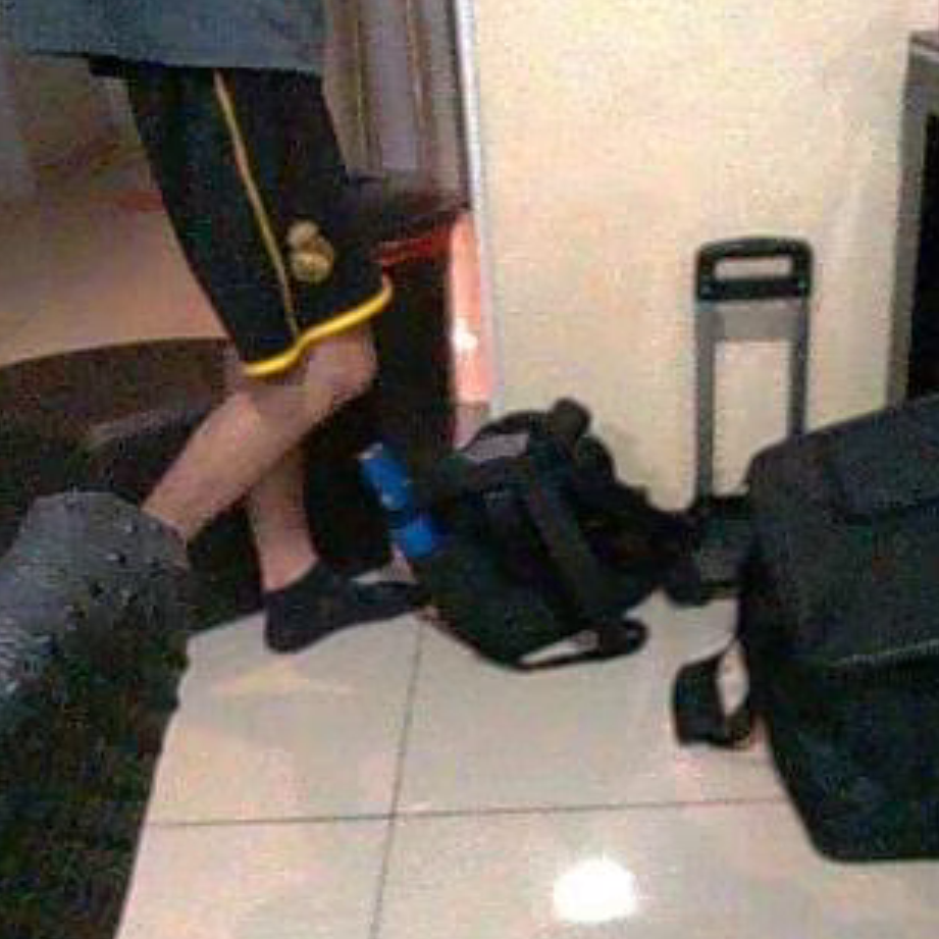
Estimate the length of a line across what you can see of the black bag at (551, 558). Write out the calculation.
Physical size: about 29.5 cm
Opposite edges: (457, 452), (631, 649)
Size in the image = sqrt((631 - 457)^2 + (649 - 452)^2) = 263 px
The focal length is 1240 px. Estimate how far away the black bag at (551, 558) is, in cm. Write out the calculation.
Depth = focal length * physical size / size in the image = 1240 * 29.5 / 263 = 139.1 cm
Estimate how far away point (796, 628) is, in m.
1.08
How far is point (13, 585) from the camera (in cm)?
7.8
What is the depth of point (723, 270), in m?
1.48
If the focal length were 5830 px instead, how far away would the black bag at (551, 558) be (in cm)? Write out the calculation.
Depth = focal length * physical size / size in the image = 5830 * 29.5 / 263 = 653.9 cm
